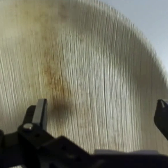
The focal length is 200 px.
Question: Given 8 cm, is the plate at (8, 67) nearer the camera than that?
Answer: no

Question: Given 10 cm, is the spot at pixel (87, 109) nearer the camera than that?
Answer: no

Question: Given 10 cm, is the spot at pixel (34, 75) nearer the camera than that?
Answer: no

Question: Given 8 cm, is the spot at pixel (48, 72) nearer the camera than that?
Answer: no

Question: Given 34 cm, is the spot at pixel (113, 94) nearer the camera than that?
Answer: yes

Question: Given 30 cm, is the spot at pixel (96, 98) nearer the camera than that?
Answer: yes

